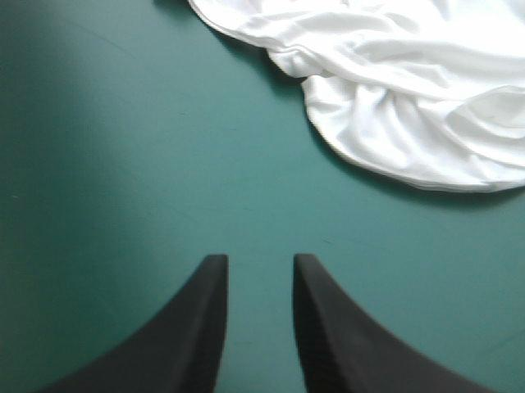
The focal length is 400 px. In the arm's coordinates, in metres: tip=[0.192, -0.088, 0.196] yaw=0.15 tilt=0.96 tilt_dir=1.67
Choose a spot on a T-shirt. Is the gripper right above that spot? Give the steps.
T-shirt: pixel (394, 83)
Spot straight below the gripper: (250, 361)
Gap right in the picture: about 0.113 m
Gap up in the picture: about 0.193 m
Picture right, in the arm's axes = (cos(yaw), sin(yaw)) = (cos(0.15), sin(0.15)) = (0.989, 0.149)
Picture up, in the arm's axes = (-sin(yaw), cos(yaw)) = (-0.149, 0.989)
Move = gap right * picture right + gap up * picture up = 0.113 * (0.989, 0.149) + 0.193 * (-0.149, 0.989) = (0.083, 0.208) m
Target = tip + move = (0.192, -0.088) + (0.083, 0.208) = (0.275, 0.120) m
Length of the move = sqrt(0.083^2 + 0.208^2) = 0.224 m
Lined up (within 0.02 m)? 0.224 >= 0.02, so no
